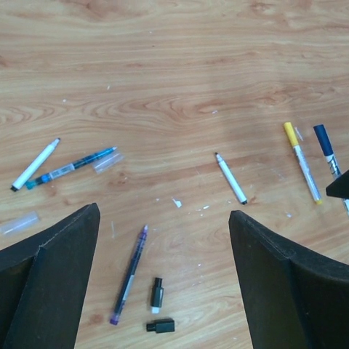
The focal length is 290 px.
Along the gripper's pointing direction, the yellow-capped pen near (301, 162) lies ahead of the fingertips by 0.234 meters.
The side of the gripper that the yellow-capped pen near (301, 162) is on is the right.
